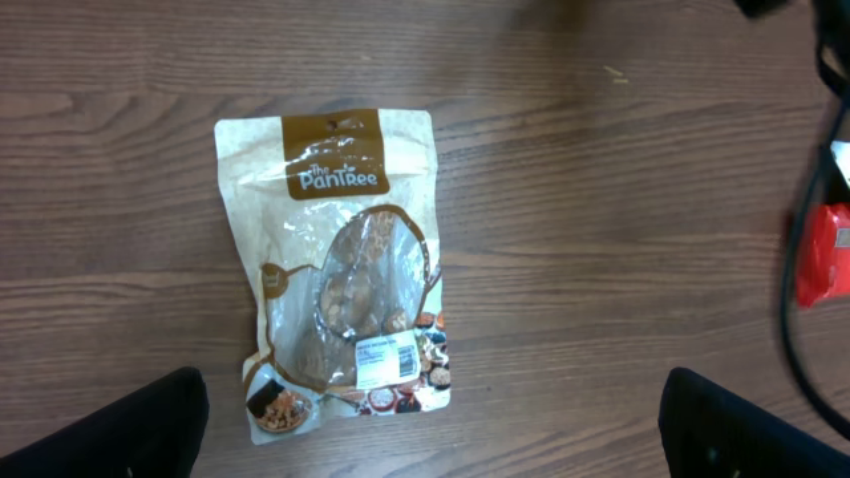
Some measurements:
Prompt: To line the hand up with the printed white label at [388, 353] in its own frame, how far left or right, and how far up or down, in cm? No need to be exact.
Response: Move 3cm left and 14cm down.

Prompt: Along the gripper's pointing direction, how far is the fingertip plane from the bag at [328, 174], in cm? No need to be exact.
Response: The bag at [328, 174] is 21cm ahead.

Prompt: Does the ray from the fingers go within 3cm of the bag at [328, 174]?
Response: no

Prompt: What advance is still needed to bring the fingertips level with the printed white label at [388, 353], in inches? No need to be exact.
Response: About 7in, forward only.

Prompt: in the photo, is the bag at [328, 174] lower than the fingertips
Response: No.

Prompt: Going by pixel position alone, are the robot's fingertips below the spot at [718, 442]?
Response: No.

